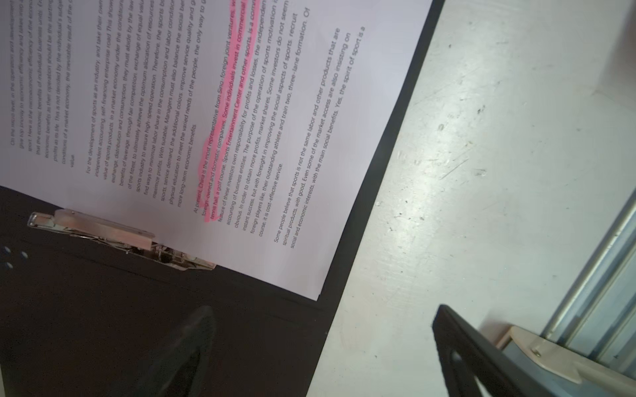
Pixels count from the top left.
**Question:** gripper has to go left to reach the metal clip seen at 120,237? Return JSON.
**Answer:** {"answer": true}

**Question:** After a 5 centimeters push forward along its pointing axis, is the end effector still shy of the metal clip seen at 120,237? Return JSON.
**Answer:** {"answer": true}

